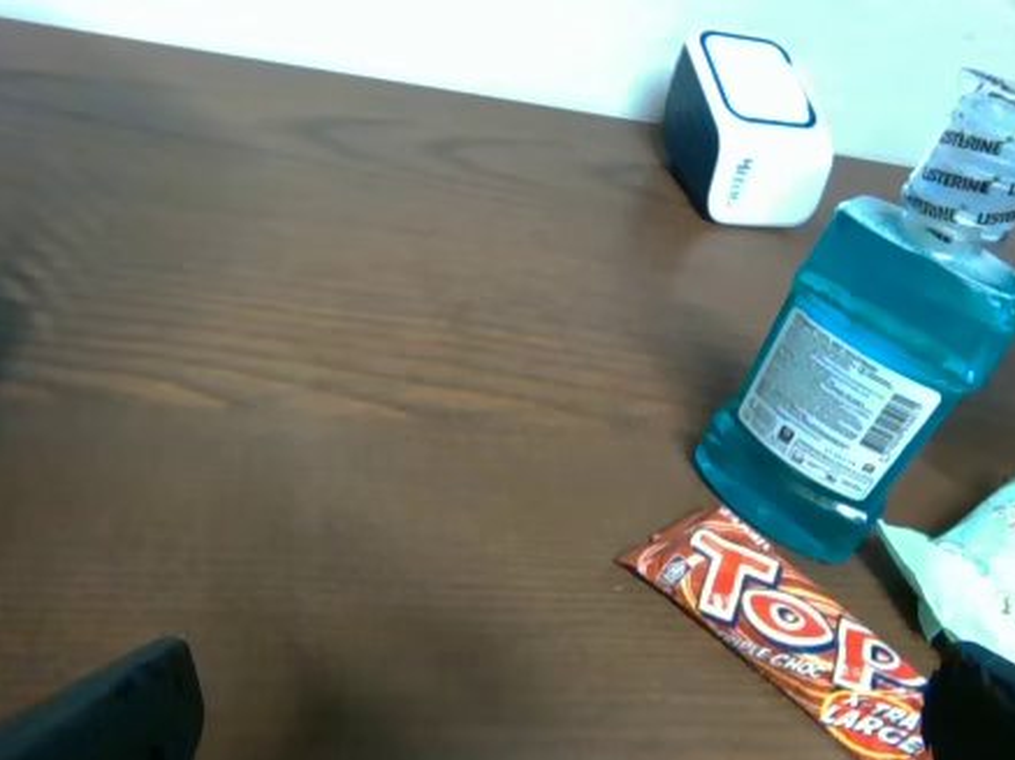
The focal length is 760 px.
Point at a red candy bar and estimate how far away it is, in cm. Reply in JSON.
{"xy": [705, 564], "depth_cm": 27.2}
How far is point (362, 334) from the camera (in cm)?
34.5
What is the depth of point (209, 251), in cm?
36.3
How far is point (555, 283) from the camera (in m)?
0.410
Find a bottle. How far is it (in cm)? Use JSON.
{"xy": [895, 325], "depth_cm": 24.2}
